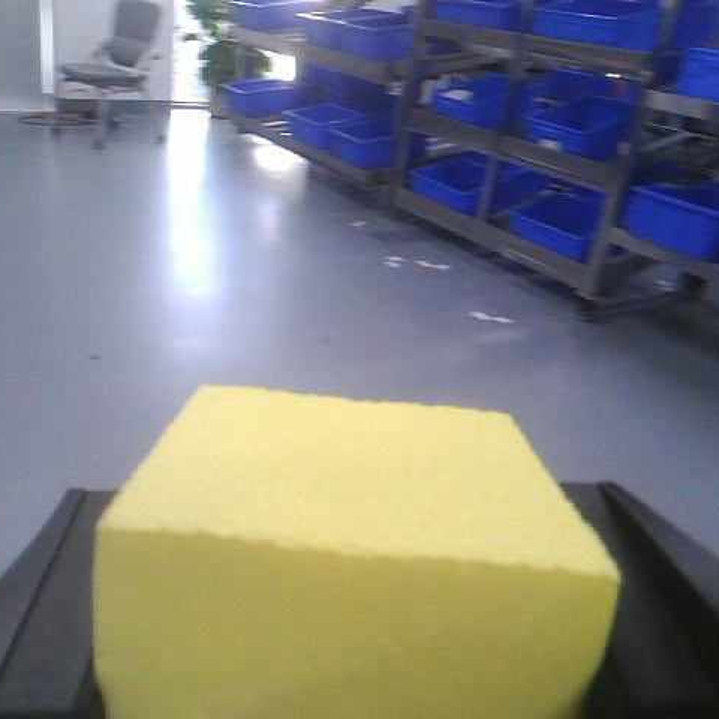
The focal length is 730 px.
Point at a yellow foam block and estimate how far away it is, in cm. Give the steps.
Pixel: (349, 584)
Edge pixels: (95, 551), (610, 551)
Size in pixels = 610 − 95 = 515 px
Real size ≈ 5.5 cm
Distance from the camera = focal length × real size ÷ size in pixels = 730 × 5.5 ÷ 515 = 7.8 cm
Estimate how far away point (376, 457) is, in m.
0.092
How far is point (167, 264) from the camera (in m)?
2.955
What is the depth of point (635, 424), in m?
2.181
